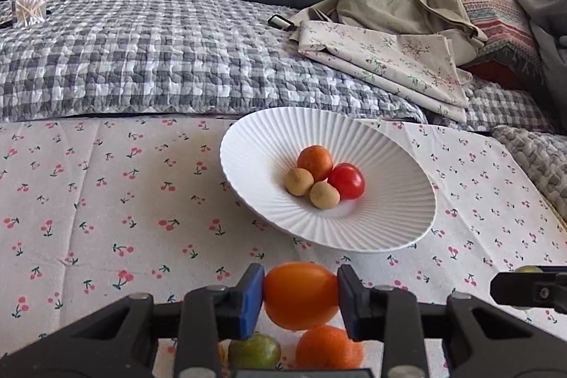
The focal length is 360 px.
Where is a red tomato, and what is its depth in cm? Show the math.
Pixel: (347, 180)
Edge pixels: (335, 165), (360, 197)
Size in the image = √((360 - 335)² + (197 - 165)²) = 41 px
Real size ≈ 4.0 cm
Depth = focal length × real size / size in the image = 360 × 4.0 / 41 = 35.1 cm
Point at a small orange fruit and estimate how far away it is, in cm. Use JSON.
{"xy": [328, 347], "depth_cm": 20.1}
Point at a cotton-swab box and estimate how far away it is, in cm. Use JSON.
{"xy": [28, 2], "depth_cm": 40.8}
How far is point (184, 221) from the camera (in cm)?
29.7
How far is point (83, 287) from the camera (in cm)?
22.1
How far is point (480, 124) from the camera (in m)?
0.576
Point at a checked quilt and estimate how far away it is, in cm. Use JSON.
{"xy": [116, 59], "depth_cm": 39.0}
